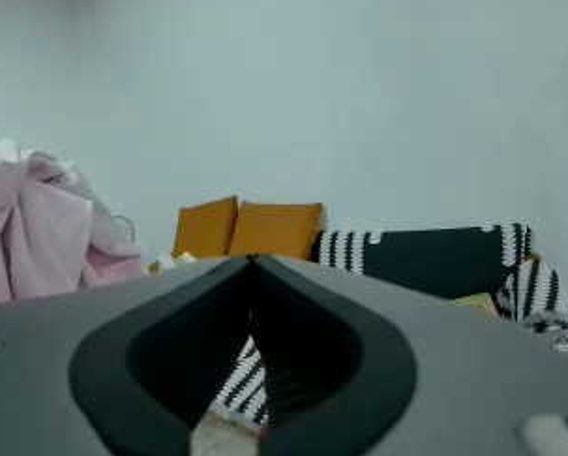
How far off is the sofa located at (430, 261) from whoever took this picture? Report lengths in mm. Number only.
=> 1165
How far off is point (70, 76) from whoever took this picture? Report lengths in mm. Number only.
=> 1800
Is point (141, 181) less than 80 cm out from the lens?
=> no
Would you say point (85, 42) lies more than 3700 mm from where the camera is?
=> no
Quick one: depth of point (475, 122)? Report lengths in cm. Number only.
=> 94.0
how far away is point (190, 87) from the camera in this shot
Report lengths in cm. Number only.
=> 145.0
